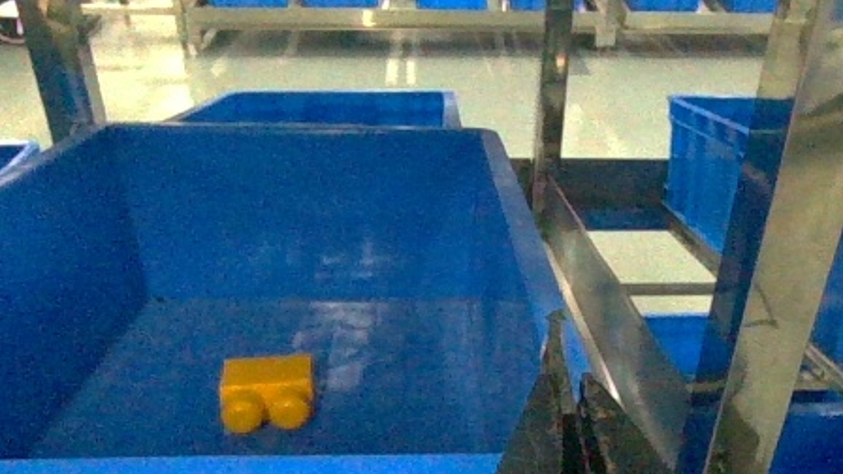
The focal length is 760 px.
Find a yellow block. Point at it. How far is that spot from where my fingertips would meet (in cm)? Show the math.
Where the fingertips would meet: at (563, 405), depth ≈ 10.0 cm
Yellow block: at (262, 388), depth ≈ 53.1 cm
Ahead = object depth − fingertip depth = 53.1 − 10.0 = 43.1 cm
Right of the fingertips ≈ -17.4 cm
Down from the fingertips ≈ 8.6 cm
Total distance = √(ahead² + right² + down²) = √(43.1² + (-17.4)² + 8.6²) = 47.3 cm
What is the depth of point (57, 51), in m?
0.997
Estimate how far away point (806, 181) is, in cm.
32.5
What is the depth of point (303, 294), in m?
0.720
